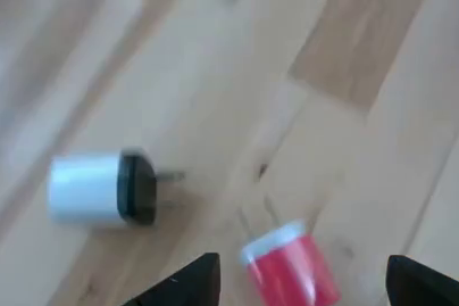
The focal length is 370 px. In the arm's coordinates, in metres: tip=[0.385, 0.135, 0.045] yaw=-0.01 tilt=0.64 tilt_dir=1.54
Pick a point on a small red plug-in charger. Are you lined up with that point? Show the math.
Small red plug-in charger: at (290, 279)
Spot straight below the gripper: (296, 277)
Gap right in the image ≈ -0.003 m
Gap up in the image ≈ 0.000 m
Image right, in the arm's axes = (cos(yaw), sin(yaw)) = (cos(-0.01), sin(-0.01)) = (1.000, -0.010)
Image up, in the arm's axes = (-sin(yaw), cos(yaw)) = (0.010, 1.000)
Move = gap right × image right + gap up × image up = -0.003 × (1.000, -0.010) + 0.000 × (0.010, 1.000) = (-0.003, 0.000) m
Goal = tip + move = (0.385, 0.135) + (-0.003, 0.000) = (0.382, 0.135) m
Distance to move = √((-0.003)² + 0.000²) = 0.003 m
Lined up (within 0.02 m)? 0.003 < 0.02, so yes
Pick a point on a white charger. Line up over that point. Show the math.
White charger: at (101, 188)
Spot straight below the gripper: (296, 277)
Gap right in the image ≈ -0.076 m
Gap up in the image ≈ 0.034 m
Image right, in the arm's axes = (cos(yaw), sin(yaw)) = (cos(-0.01), sin(-0.01)) = (1.000, -0.010)
Image up, in the arm's axes = (-sin(yaw), cos(yaw)) = (0.010, 1.000)
Move = gap right × image right + gap up × image up = -0.076 × (1.000, -0.010) + 0.034 × (0.010, 1.000) = (-0.076, 0.035) m
Goal = tip + move = (0.385, 0.135) + (-0.076, 0.035) = (0.309, 0.170) m
Distance to move = √((-0.076)² + 0.035²) = 0.084 m
Lined up already (within 0.02 m)? 0.084 ≥ 0.02, so no
